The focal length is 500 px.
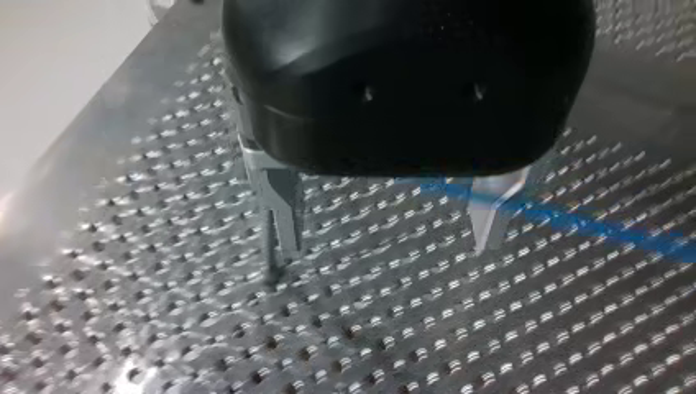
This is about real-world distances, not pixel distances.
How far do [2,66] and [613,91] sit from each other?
0.499m

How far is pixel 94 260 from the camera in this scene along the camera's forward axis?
0.296 m

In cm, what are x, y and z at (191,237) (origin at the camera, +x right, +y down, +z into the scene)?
(-10.1, 1.5, 31.2)

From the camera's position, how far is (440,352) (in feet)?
0.956

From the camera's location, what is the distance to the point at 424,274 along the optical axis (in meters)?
0.315

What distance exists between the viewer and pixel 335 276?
1.012 feet

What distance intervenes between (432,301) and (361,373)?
63 mm

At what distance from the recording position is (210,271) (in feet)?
0.989

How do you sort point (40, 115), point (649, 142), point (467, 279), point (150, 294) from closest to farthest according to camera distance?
1. point (150, 294)
2. point (467, 279)
3. point (40, 115)
4. point (649, 142)

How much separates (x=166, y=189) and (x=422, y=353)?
193 mm

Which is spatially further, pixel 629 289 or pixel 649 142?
pixel 649 142

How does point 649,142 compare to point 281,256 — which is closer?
point 281,256

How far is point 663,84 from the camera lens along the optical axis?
1.445ft

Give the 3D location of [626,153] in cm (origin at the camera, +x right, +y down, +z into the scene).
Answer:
(21.3, -4.6, 39.1)

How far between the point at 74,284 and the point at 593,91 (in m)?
0.416

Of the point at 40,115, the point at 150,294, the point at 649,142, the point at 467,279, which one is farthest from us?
the point at 649,142

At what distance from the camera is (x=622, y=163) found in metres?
0.385

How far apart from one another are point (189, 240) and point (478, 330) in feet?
0.608

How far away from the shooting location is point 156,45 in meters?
0.397

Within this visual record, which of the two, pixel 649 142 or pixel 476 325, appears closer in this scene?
pixel 476 325

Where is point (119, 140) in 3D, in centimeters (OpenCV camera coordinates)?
(-16.1, -5.0, 34.4)

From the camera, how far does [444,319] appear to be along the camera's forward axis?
302 millimetres

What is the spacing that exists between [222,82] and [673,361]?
36.0 centimetres
